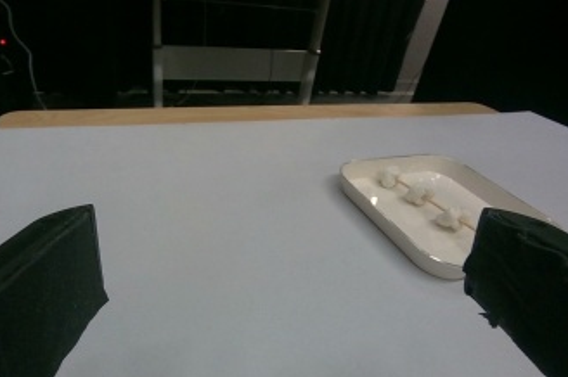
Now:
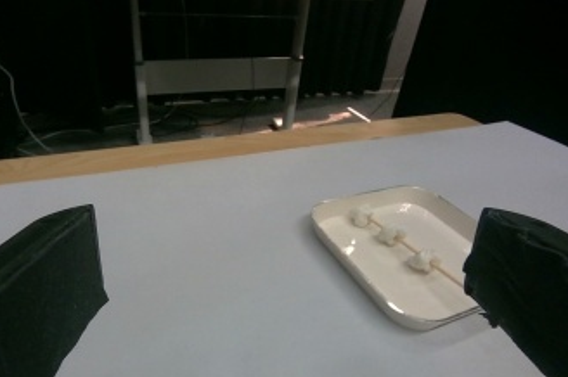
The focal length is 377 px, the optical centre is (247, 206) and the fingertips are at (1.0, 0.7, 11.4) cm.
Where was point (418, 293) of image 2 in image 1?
[447, 248]
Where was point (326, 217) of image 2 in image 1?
[353, 177]
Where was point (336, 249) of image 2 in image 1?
[367, 202]
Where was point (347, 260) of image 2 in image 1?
[378, 210]
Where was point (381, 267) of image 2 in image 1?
[410, 223]
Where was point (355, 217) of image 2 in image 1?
[383, 178]
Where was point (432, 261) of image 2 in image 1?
[460, 218]
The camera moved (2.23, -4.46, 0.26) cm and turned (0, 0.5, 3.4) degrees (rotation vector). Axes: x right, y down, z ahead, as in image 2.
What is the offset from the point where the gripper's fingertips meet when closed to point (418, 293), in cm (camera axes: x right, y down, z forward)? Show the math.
Match in image 1: (447, 248)
Lens distortion: small
With the camera's turn undone = (447, 248) rotated by (0, -0.5, -3.4) degrees = (445, 236)
Shift in y = 236 - 293 = -57 px
Pixels from centre = 236 - 206 = 30 px
Depth = (focal length * move down - pixels from centre * move ahead) / shift = (377 * (-4.46) - 30 * 0.26) / (-57) = (-1681.42 - 7.8) / (-57) = -1689.22 / (-57) = 29.6 cm
Right of the camera = (x - centre x) * depth / focal length = (418 - 247) * 29.6 / 377 = 13.4 cm
Down from the camera = (y - centre y) * depth / focal length = (293 - 206) * 29.6 / 377 = 6.8 cm
Offset = (right, down, depth) - fingertips = (13.4, 6.8, 29.6) - (1.0, 0.7, 11.4) = (12.4, 6.1, 18.2) cm
Between the fingers? no
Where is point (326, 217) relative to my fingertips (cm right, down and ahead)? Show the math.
Match in image 1: (353, 177)
Lens distortion: small
With the camera's turn undone = (353, 177) rotated by (0, -0.5, -3.4) degrees = (348, 171)
Shift in y = 171 - 217 = -46 px
Pixels from centre = 171 - 206 = -35 px
Depth = (focal length * move down - pixels from centre * move ahead) / shift = (377 * (-4.46) - (-35) * 0.26) / (-46) = (-1681.42 - (-9.1)) / (-46) = -1672.32 / (-46) = 36.4 cm
Right of the camera = (x - centre x) * depth / focal length = (326 - 247) * 36.4 / 377 = 7.6 cm
Down from the camera = (y - centre y) * depth / focal length = (217 - 206) * 36.4 / 377 = 1.1 cm
Offset = (right, down, depth) - fingertips = (7.6, 1.1, 36.4) - (1.0, 0.7, 11.4) = (6.6, 0.4, 25.0) cm
Between the fingers? no
